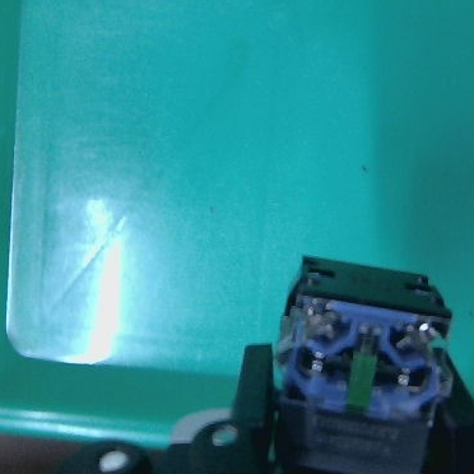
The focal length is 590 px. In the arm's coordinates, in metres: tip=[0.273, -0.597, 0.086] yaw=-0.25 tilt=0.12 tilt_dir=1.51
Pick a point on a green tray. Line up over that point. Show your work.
Green tray: at (214, 73)
Where the gripper would land: (344, 381)
Error right in the picture ≈ -0.048 m
Error up in the picture ≈ 0.097 m
Picture right, in the arm's axes = (cos(yaw), sin(yaw)) = (cos(-0.25), sin(-0.25)) = (0.969, -0.247)
Picture up, in the arm's axes = (-sin(yaw), cos(yaw)) = (0.247, 0.969)
Move = error right · picture right + error up · picture up = -0.048 · (0.969, -0.247) + 0.097 · (0.247, 0.969) = (-0.023, 0.106) m
New position = tip + move = (0.273, -0.597) + (-0.023, 0.106) = (0.250, -0.491) m
Length of the move = √((-0.023)² + 0.106²) = 0.108 m
Lined up to begin with (within 0.02 m)? 0.108 ≥ 0.02, so no
